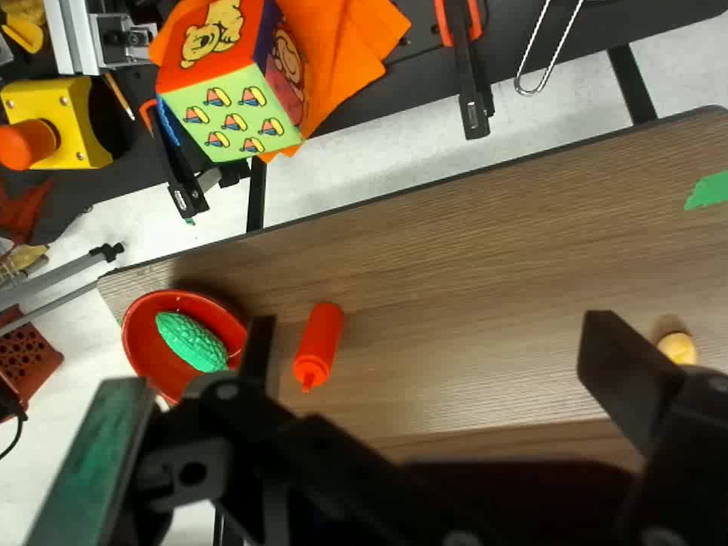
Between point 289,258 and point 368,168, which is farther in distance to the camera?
point 368,168

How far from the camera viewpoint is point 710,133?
433 mm

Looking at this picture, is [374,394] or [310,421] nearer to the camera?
[310,421]

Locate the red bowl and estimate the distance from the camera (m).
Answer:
(140, 337), 0.601 m

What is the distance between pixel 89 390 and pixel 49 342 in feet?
0.675

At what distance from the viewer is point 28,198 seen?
133.3 centimetres

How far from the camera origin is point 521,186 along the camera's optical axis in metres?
0.483

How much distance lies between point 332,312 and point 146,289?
0.219 meters

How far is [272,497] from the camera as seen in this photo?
9.5 centimetres

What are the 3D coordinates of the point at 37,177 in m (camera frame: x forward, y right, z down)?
(1.304, -0.788, -0.230)

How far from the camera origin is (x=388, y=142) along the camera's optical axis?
1.180 meters

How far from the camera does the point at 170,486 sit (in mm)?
108

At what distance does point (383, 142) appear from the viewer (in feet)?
3.879

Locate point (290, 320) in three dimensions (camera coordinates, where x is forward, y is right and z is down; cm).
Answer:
(60.2, -8.0, 5.2)

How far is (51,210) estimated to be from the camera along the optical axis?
1340mm

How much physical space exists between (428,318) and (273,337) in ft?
1.430

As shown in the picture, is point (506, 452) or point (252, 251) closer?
point (252, 251)

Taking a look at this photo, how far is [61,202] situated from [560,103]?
3.756 ft
